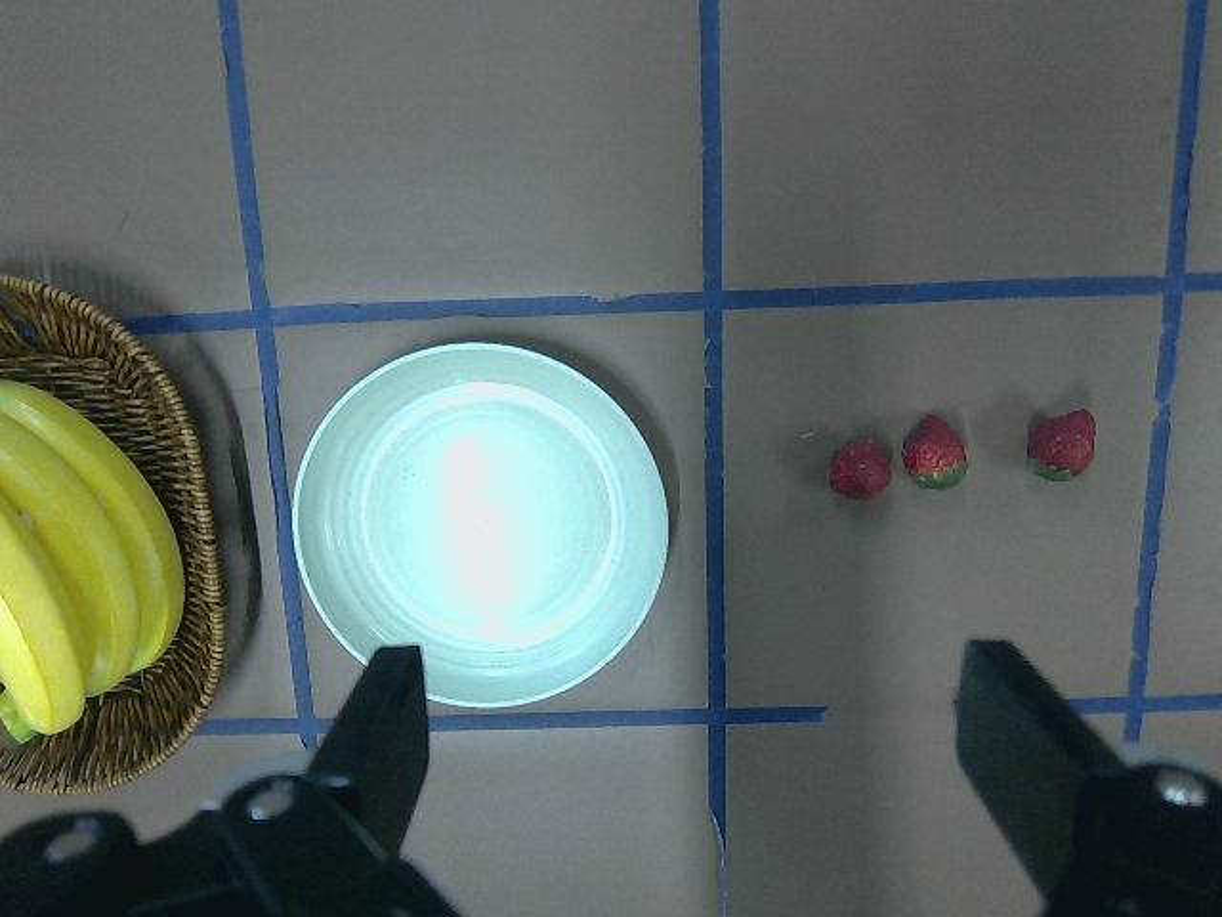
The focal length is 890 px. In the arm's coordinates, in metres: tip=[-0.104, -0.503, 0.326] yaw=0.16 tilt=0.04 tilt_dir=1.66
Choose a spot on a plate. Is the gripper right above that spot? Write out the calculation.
Plate: at (482, 524)
Where the gripper would land: (660, 424)
Offset right in the picture ~ -0.098 m
Offset up in the picture ~ -0.053 m
Picture right, in the arm's axes = (cos(yaw), sin(yaw)) = (cos(0.16), sin(0.16)) = (0.987, 0.159)
Picture up, in the arm's axes = (-sin(yaw), cos(yaw)) = (-0.159, 0.987)
Move = offset right * picture right + offset up * picture up = -0.098 * (0.987, 0.159) + (-0.053) * (-0.159, 0.987) = (-0.088, -0.068) m
Goal = tip + move = (-0.104, -0.503) + (-0.088, -0.068) = (-0.192, -0.571) m
Distance to move = sqrt((-0.088)**2 + (-0.068)**2) = 0.111 m
Lined up (within 0.02 m)? 0.111 >= 0.02, so no
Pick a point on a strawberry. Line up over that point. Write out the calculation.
Strawberry: at (936, 457)
Where the gripper would land: (660, 424)
Offset right in the picture ~ 0.139 m
Offset up in the picture ~ -0.015 m
Picture right, in the arm's axes = (cos(yaw), sin(yaw)) = (cos(0.16), sin(0.16)) = (0.987, 0.159)
Picture up, in the arm's axes = (-sin(yaw), cos(yaw)) = (-0.159, 0.987)
Move = offset right * picture right + offset up * picture up = 0.139 * (0.987, 0.159) + (-0.015) * (-0.159, 0.987) = (0.140, 0.007) m
Goal = tip + move = (-0.104, -0.503) + (0.140, 0.007) = (0.036, -0.496) m
Distance to move = sqrt(0.140**2 + 0.007**2) = 0.140 m
Already lined up (within 0.02 m)? 0.140 >= 0.02, so no
